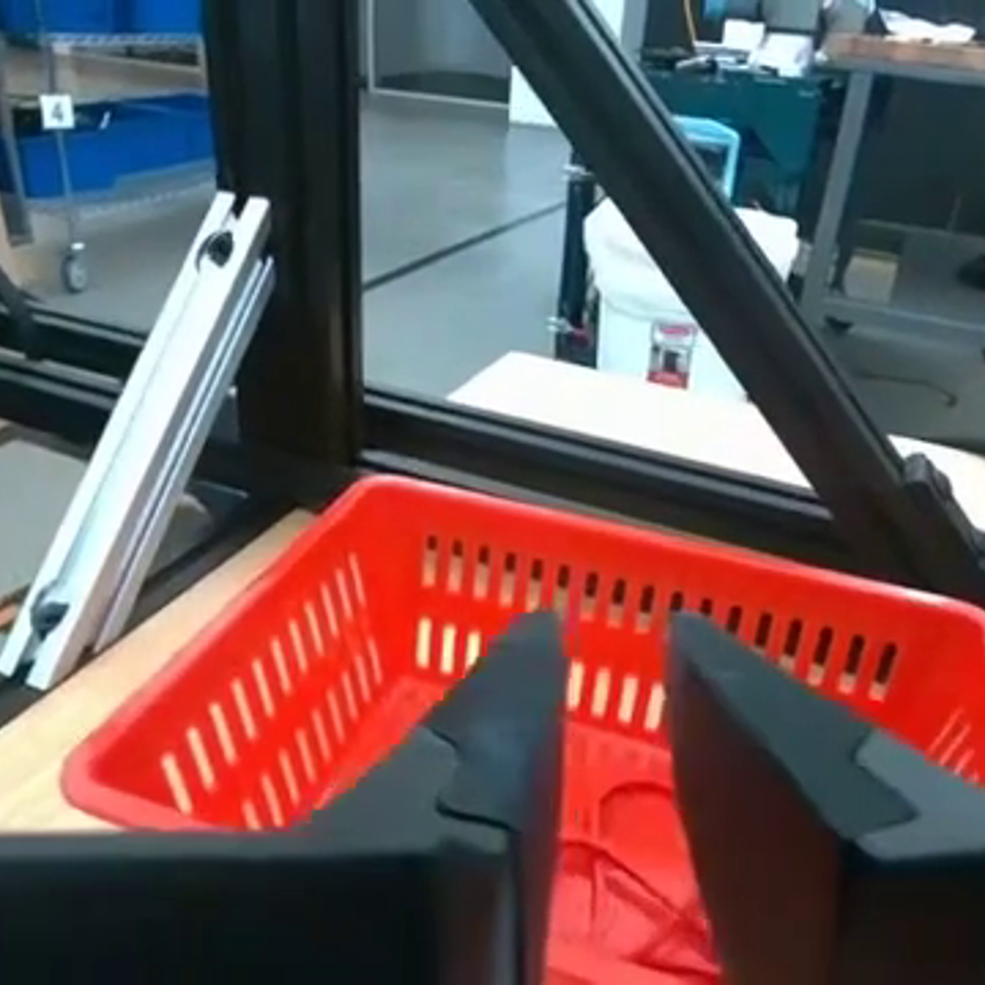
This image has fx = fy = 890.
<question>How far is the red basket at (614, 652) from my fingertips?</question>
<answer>114 millimeters.</answer>
